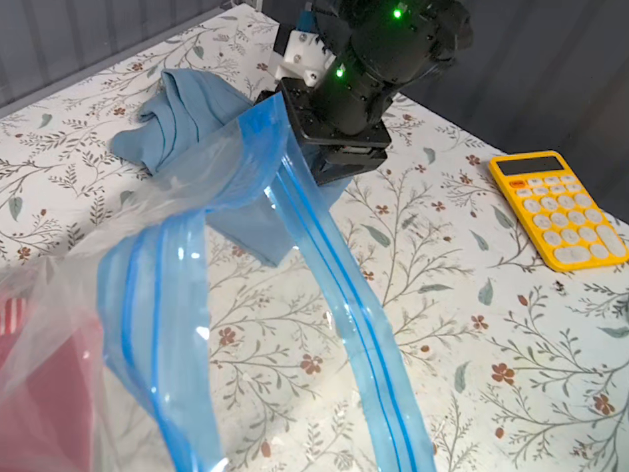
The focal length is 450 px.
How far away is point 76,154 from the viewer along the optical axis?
1.551 ft

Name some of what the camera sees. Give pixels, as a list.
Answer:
- blue zip strip [376,343]

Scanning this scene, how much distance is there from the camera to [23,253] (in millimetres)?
383

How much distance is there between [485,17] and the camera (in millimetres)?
600

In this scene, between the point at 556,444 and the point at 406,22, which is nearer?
the point at 406,22

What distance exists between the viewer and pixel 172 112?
1.604 feet

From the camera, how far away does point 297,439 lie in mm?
351

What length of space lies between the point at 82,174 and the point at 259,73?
28.3cm

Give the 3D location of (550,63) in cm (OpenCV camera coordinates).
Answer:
(24.8, -17.7, 58.8)

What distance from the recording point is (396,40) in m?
0.33

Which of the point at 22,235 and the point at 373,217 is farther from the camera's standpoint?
the point at 373,217

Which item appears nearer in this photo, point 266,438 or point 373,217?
point 266,438

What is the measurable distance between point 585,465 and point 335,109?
0.32m

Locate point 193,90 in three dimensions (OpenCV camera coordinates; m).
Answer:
(-0.145, -0.163, 0.524)

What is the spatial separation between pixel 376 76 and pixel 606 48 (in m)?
0.32

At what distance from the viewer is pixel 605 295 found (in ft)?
1.67

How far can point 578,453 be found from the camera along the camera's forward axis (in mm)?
405

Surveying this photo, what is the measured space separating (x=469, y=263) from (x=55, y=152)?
459 millimetres
